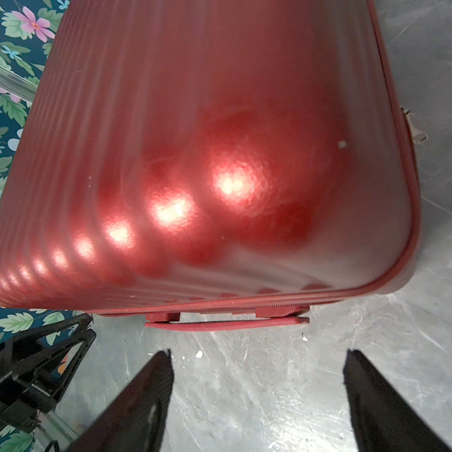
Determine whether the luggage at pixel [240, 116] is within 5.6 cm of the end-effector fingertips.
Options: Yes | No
No
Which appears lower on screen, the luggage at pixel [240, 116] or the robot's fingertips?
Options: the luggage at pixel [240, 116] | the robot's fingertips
the robot's fingertips
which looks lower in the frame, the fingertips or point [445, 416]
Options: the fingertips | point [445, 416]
point [445, 416]
